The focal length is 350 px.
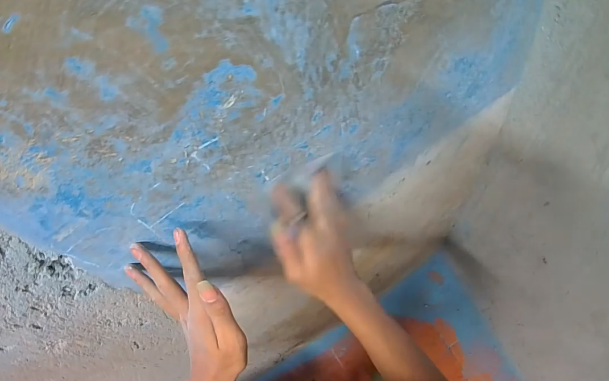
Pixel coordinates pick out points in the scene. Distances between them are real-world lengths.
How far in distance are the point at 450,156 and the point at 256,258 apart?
1.453 ft

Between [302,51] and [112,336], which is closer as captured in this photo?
[302,51]

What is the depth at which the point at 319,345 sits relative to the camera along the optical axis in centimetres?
125.3

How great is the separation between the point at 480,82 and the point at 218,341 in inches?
20.93

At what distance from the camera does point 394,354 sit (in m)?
0.373

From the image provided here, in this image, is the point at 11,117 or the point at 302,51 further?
the point at 302,51

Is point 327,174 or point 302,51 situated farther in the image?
point 327,174

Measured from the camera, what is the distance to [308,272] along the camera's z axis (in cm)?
40.8

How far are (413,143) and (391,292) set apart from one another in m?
0.939

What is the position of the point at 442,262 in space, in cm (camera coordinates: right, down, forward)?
(55.9, 26.6, 130.2)

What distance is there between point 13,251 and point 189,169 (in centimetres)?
17.3

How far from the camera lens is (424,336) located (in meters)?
1.240

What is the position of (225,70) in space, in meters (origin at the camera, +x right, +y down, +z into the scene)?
(-0.055, -0.089, 0.242)

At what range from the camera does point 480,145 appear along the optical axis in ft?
2.408

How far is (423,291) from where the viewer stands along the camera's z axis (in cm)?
129.6

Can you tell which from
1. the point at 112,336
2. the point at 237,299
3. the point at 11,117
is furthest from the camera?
the point at 237,299

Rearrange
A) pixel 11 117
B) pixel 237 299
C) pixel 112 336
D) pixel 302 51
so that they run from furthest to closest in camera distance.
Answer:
pixel 237 299 → pixel 112 336 → pixel 302 51 → pixel 11 117

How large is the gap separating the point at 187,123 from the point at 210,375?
0.240m

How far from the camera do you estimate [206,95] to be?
0.815ft

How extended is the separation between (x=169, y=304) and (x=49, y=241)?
13.9cm

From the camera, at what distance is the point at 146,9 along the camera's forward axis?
17.3 centimetres

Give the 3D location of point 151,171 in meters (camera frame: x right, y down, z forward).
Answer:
(-0.122, -0.017, 0.264)

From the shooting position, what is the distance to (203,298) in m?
0.300
